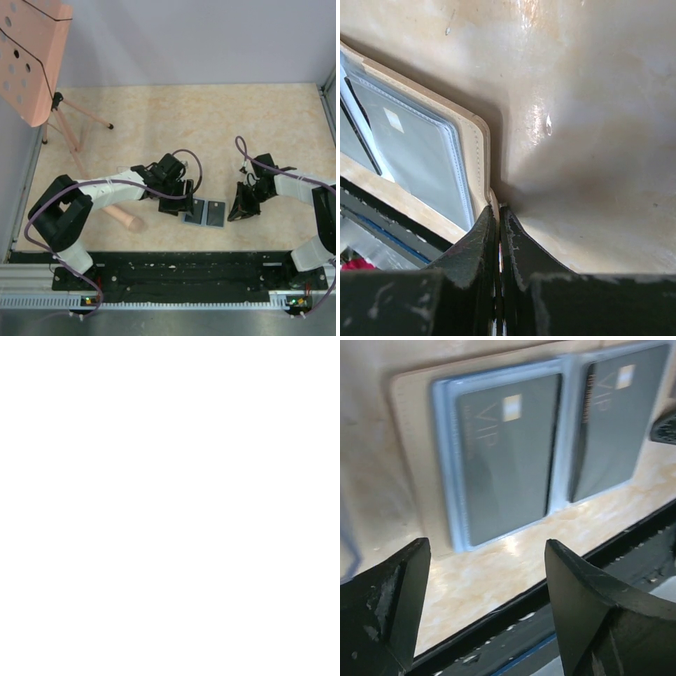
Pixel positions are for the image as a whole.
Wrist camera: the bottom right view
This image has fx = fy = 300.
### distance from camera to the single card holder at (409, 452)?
13.4 cm.

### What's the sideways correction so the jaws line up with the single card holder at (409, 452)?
3.4 cm left.

